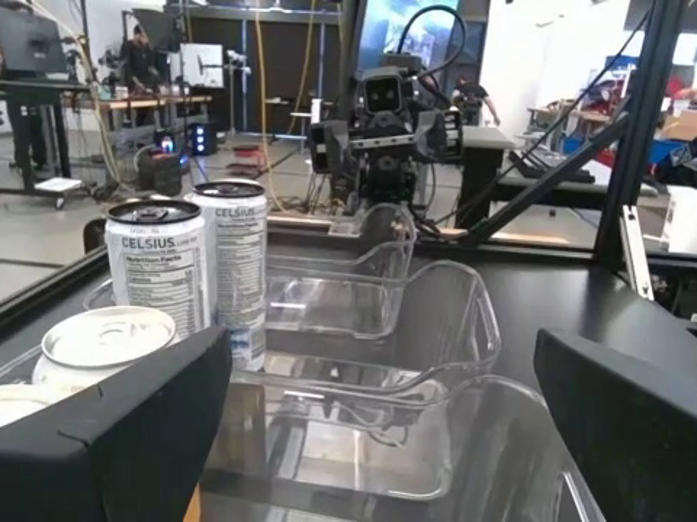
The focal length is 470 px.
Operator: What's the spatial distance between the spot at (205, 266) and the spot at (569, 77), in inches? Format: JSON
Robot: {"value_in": 148}
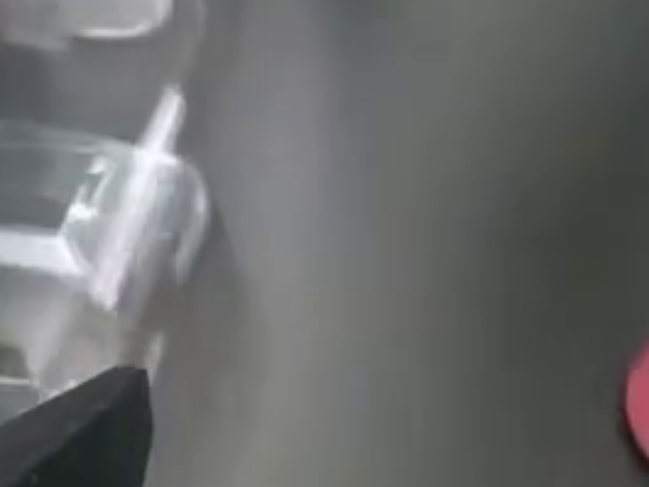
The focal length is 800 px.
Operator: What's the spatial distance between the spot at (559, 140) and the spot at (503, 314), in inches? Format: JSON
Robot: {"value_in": 3}
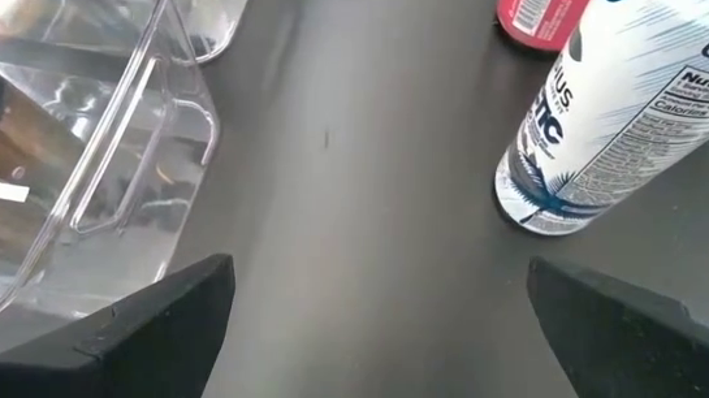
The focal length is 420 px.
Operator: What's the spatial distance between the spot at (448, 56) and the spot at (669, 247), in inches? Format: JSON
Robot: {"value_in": 6}
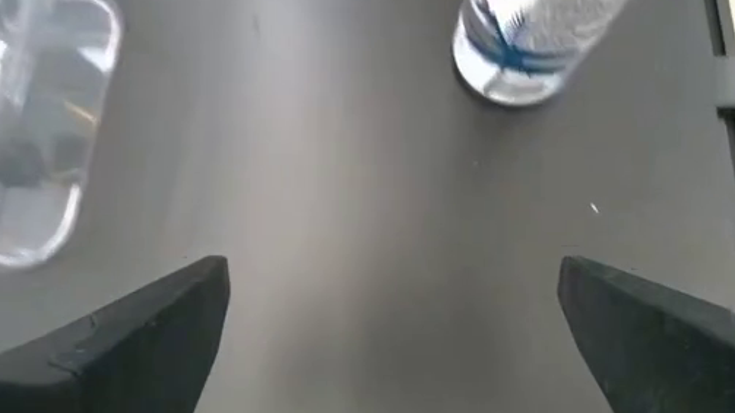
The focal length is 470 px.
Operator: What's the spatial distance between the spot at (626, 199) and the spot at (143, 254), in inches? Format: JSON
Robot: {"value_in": 9}
